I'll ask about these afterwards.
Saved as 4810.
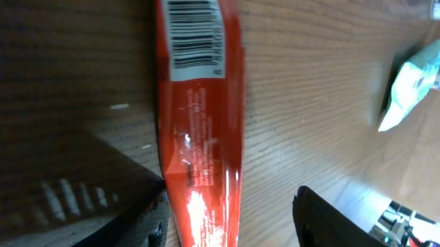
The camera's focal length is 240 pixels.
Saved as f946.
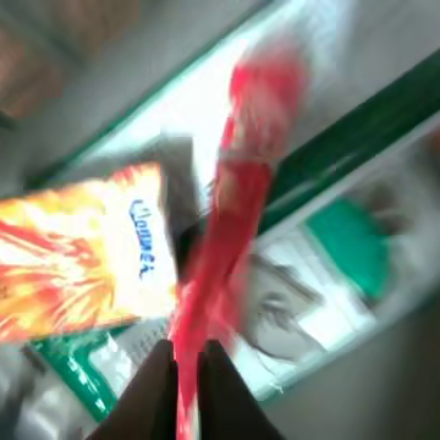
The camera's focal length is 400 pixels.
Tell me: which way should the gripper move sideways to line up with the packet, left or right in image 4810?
right
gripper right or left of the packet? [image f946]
right
